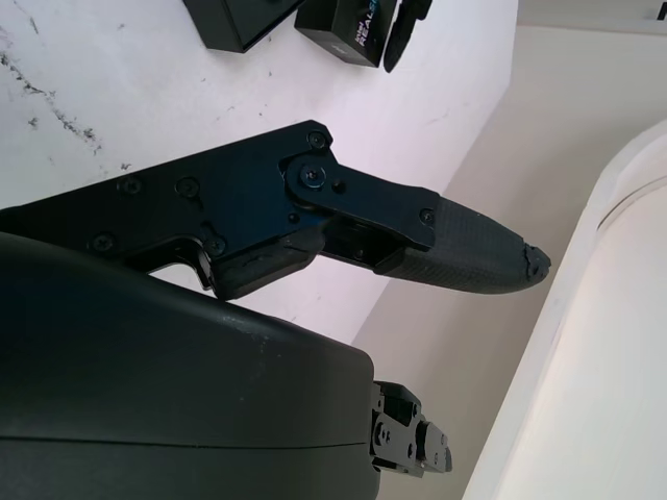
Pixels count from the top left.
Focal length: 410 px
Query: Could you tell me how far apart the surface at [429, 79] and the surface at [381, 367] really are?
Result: ~72.8 cm.
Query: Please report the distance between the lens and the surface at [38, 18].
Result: ~20.3 cm.
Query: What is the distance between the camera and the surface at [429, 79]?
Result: ~60.8 cm.
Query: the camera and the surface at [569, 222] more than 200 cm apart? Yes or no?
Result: No.
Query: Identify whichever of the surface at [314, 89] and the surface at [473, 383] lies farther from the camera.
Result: The surface at [473, 383].
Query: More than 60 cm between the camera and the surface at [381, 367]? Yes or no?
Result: Yes.
